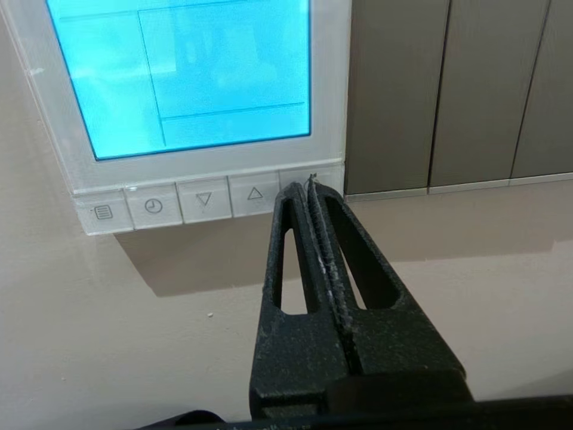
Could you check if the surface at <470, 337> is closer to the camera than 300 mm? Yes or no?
yes
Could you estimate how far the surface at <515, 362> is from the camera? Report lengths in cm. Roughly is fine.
23 cm from the camera.
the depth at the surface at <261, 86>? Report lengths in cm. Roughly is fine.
Depth: 11 cm.
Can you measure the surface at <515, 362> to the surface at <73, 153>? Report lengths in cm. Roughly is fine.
Around 25 cm, point to point.
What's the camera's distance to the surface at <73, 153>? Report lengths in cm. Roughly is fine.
Somewhere near 11 cm.
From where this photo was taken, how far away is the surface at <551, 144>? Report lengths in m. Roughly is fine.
0.13 m from the camera.
